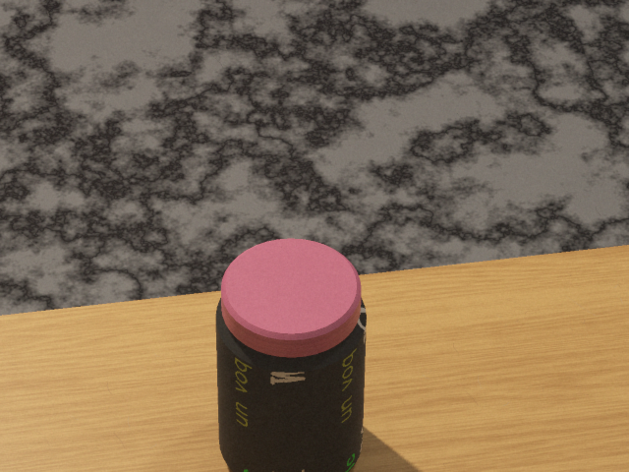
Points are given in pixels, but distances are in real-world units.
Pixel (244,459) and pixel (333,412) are 0.2 feet apart.
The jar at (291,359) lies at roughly 3.8 feet from the camera.
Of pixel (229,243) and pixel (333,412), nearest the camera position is pixel (333,412).
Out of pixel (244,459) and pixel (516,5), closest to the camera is pixel (244,459).
